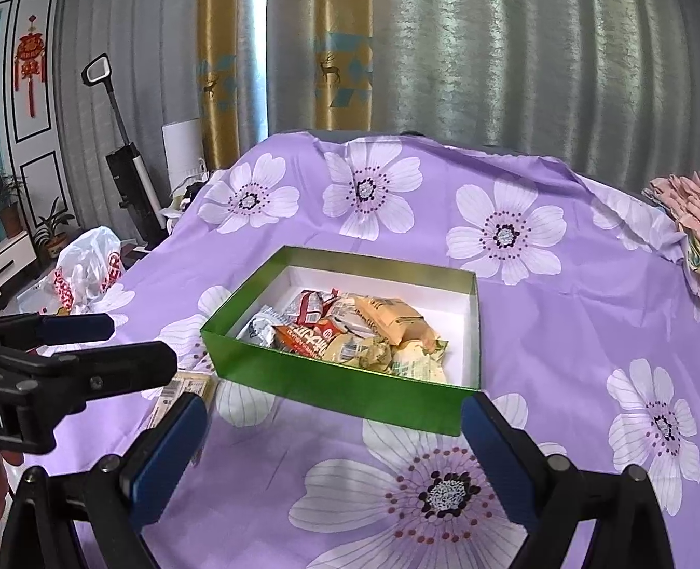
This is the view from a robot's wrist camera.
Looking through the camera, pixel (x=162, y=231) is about 137 cm away.
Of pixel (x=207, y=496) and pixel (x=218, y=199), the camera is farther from pixel (x=218, y=199).
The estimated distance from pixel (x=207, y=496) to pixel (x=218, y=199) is 66 cm.
